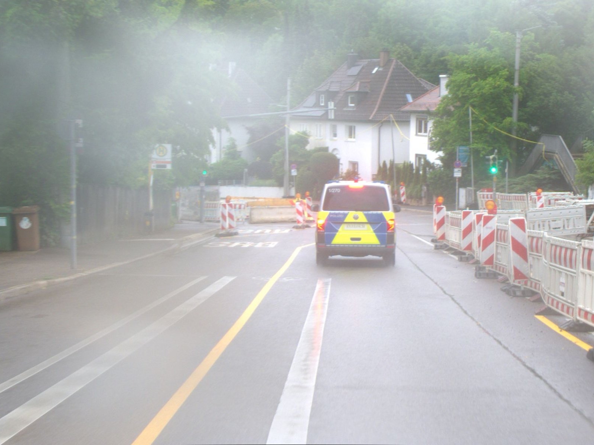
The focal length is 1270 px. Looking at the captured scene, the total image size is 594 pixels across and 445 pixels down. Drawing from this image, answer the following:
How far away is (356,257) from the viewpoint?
28355 mm

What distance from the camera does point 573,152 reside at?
67.0m

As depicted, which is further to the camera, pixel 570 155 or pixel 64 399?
pixel 570 155

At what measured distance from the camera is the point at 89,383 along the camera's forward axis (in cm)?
1076

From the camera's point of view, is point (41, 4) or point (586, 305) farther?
point (41, 4)

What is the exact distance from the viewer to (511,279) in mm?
24731

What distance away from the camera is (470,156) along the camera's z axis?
71037 mm

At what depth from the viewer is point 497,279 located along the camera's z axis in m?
25.5

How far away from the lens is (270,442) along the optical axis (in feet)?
27.0

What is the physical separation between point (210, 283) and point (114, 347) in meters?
9.92

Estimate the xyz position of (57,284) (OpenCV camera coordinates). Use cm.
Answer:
(-397, 102, 2107)

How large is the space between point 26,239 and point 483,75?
4550 cm

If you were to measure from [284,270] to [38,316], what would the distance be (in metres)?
11.9

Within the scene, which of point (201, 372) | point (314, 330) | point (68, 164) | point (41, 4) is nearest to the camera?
point (201, 372)

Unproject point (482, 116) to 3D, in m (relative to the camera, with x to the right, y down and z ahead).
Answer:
(10.51, -5.99, 72.13)

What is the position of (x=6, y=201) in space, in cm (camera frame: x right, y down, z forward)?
(-721, -51, 3155)

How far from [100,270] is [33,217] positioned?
5973 mm

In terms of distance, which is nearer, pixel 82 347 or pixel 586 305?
pixel 82 347

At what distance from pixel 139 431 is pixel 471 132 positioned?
213 feet

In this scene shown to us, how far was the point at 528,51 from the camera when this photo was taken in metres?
72.5

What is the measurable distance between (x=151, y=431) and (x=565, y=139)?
61910mm

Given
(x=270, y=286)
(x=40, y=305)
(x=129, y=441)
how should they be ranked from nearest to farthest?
(x=129, y=441)
(x=40, y=305)
(x=270, y=286)

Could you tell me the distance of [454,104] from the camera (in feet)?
241
